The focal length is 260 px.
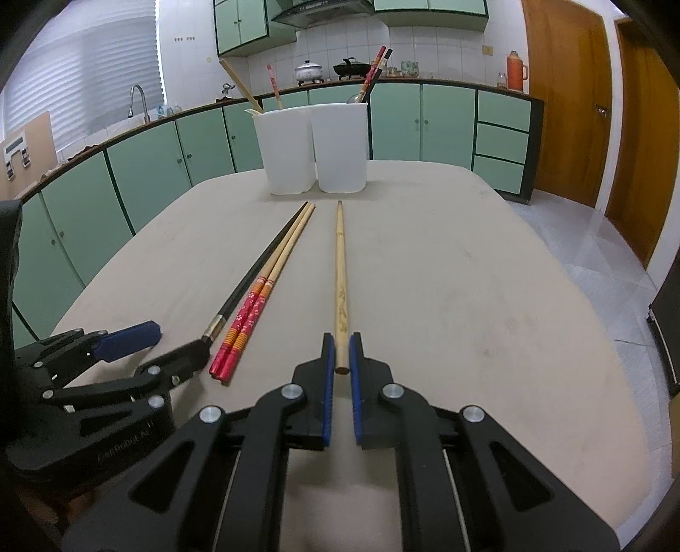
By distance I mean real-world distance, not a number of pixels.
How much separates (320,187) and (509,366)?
315 mm

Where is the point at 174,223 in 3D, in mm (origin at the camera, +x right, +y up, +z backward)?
(-254, 83, -332)

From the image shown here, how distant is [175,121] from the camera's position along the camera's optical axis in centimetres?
111.6

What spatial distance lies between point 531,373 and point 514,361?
0.046 feet

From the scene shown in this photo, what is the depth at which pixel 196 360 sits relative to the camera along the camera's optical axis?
0.444ft

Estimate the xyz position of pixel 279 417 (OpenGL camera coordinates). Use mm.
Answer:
(-17, -39, -64)

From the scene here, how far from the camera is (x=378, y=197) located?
1.047ft

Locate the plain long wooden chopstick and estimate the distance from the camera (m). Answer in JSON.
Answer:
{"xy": [340, 263], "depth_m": 0.198}

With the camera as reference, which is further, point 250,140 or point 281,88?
point 281,88

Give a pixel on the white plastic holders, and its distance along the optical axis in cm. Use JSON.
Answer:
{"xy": [341, 148], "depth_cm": 29.9}

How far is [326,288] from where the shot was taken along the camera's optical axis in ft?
0.633

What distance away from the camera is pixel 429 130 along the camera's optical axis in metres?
1.454

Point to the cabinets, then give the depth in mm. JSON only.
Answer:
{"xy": [149, 178], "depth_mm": 1111}

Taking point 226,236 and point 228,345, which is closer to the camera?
point 228,345

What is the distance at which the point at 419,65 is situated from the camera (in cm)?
152.0

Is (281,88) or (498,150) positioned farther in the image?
(281,88)

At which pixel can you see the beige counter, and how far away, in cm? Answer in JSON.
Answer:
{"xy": [468, 297], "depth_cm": 17.2}

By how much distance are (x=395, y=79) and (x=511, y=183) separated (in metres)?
1.039

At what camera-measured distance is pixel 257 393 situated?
0.424ft

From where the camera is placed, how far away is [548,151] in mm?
1481

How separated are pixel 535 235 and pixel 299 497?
0.314 meters
